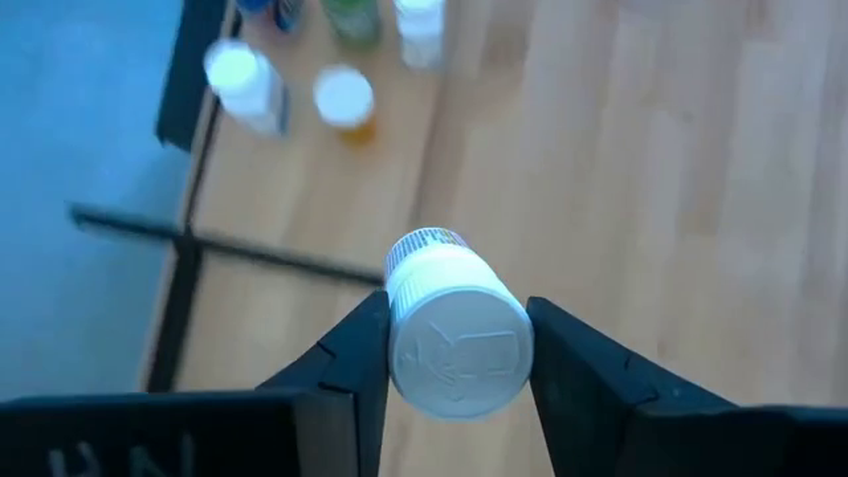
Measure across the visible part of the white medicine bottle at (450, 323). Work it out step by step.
Actual size ≈ 3.0 cm
Edges: (391, 326), (529, 320)
Size in the image = √((529 - 391)² + (326 - 320)²) = 138 px
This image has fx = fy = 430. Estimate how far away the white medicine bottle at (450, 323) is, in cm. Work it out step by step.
Distance from the camera = focal length × actual size / size in the image = 430 × 3.0 / 138 = 9.3 cm
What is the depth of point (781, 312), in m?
0.446
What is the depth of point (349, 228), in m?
0.400
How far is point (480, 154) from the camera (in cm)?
45.4
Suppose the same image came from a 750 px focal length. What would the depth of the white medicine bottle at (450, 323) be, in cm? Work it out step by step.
Distance from the camera = focal length × actual size / size in the image = 750 × 3.0 / 138 = 16.3 cm
